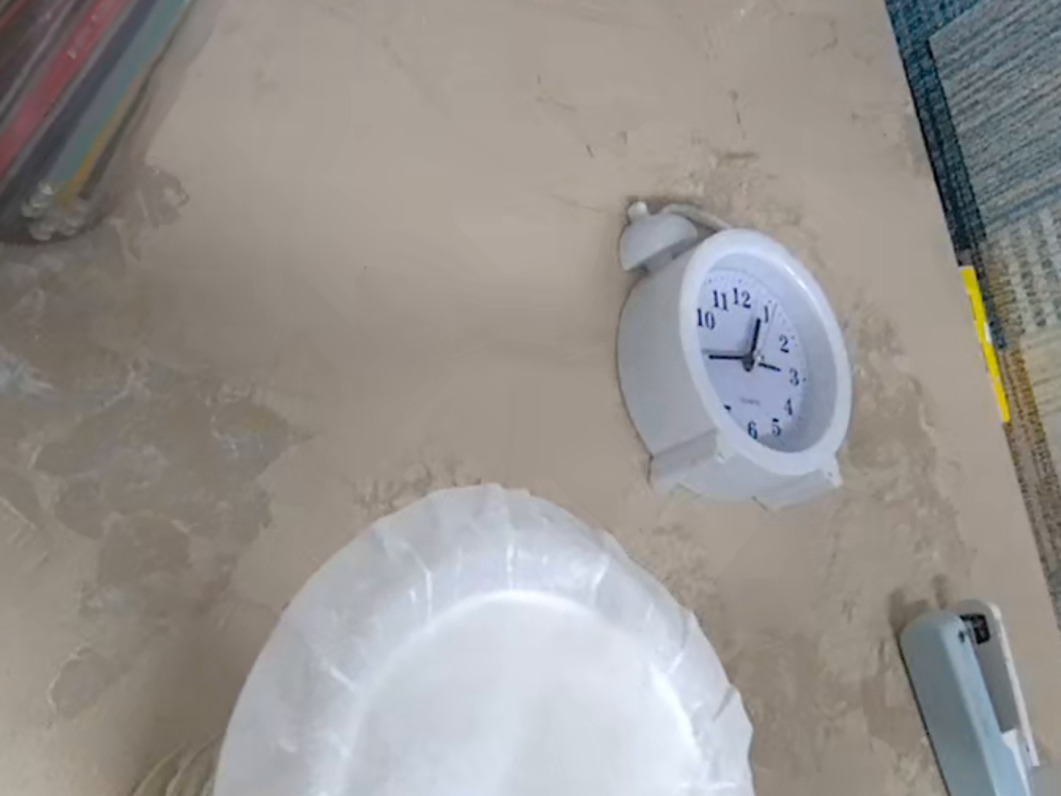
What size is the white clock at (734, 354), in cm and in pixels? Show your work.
Physical span ≈ 11.0 cm
Edge pixels: (730, 498), (739, 229)
Apparent span = √((739 − 730)² + (498 − 229)²) = 269 px
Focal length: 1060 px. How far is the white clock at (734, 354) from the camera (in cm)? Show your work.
Distance = focal length × physical span / apparent span = 1060 × 11.0 / 269 = 43.3 cm
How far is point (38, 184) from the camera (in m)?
0.30
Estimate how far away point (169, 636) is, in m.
0.33
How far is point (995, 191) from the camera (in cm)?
66.4
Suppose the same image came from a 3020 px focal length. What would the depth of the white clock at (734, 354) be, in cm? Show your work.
Distance = focal length × physical span / apparent span = 3020 × 11.0 / 269 = 123.5 cm
